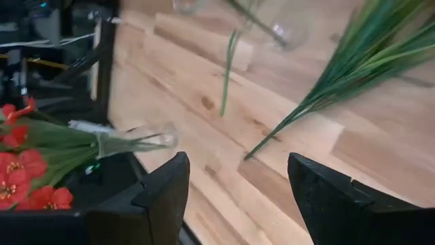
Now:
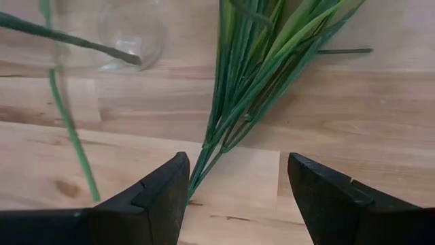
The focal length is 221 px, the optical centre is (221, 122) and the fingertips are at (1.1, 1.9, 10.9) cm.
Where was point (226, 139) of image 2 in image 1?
[313, 106]
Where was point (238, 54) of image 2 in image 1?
[344, 59]
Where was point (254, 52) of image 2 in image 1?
[354, 61]
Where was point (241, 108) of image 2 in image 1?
[332, 90]
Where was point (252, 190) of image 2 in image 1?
[315, 145]
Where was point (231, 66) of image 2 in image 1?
[337, 65]
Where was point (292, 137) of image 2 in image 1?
[355, 120]
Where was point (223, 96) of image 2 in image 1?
[324, 81]
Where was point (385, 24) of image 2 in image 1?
out of view
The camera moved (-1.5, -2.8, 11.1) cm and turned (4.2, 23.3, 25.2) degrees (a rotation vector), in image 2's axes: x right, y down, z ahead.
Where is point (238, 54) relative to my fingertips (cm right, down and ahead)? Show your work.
Match in image 1: (344, 59)
Lens distortion: small
Without the rotation = (344, 59) rotated by (-4.2, -23.3, -25.2) degrees = (215, 59)
Shift in x = 215 − 238 = -23 px
Pixels from centre = 215 − 221 = -6 px
Depth = (focal length × move right − pixels from centre × move ahead) ÷ shift = (221 × (-1.5) − (-6) × 11.1) ÷ (-23) = (-331.5 − (-66.6)) ÷ (-23) = -264.9 ÷ (-23) = 11.5 cm
Right of the camera = (x − centre x) × depth ÷ focal length = (238 − 221) × 11.5 ÷ 221 = 0.9 cm
Down from the camera = (y − centre y) × depth ÷ focal length = (54 − 122) × 11.5 ÷ 221 = -3.5 cm
From the fingertips = (right, down, depth) − fingertips = (0.9, -3.5, 11.5) − (1.1, 1.9, 10.9) = (-0.2, -5.4, 0.6) cm
Between the fingers? no
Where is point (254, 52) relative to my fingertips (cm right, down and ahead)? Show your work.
Match in image 1: (354, 61)
Lens distortion: small
Without the rotation = (354, 61) rotated by (-4.2, -23.3, -25.2) degrees = (223, 58)
Shift in x = 223 − 254 = -31 px
Pixels from centre = 223 − 221 = 2 px
Depth = (focal length × move right − pixels from centre × move ahead) ÷ shift = (221 × (-1.5) − 2 × 11.1) ÷ (-31) = (-331.5 − 22.2) ÷ (-31) = -353.7 ÷ (-31) = 11.4 cm
Right of the camera = (x − centre x) × depth ÷ focal length = (254 − 221) × 11.4 ÷ 221 = 1.7 cm
Down from the camera = (y − centre y) × depth ÷ focal length = (52 − 122) × 11.4 ÷ 221 = -3.6 cm
From the fingertips = (right, down, depth) − fingertips = (1.7, -3.6, 11.4) − (1.1, 1.9, 10.9) = (0.6, -5.5, 0.5) cm
Between the fingers? no
